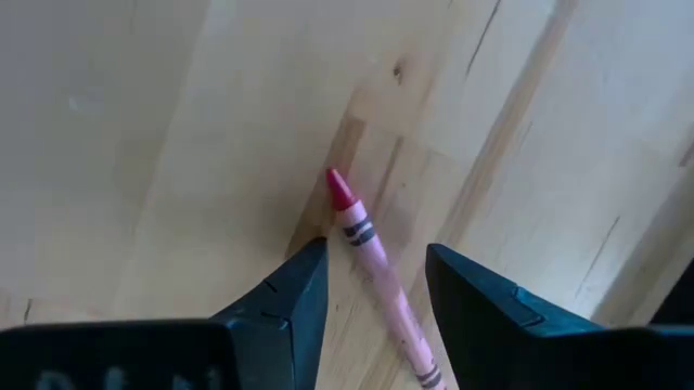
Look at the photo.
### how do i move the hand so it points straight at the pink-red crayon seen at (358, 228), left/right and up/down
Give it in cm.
Left 0.9 cm and up 0.8 cm

